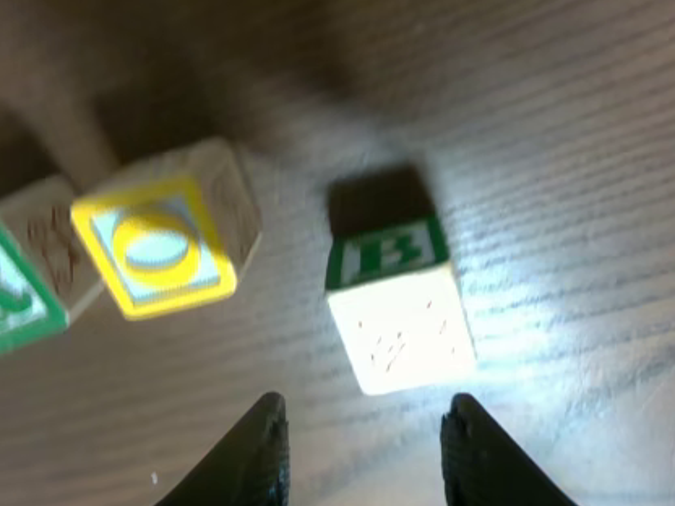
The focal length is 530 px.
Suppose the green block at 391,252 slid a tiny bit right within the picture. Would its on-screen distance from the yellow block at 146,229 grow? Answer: yes
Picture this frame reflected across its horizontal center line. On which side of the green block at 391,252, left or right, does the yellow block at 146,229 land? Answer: left
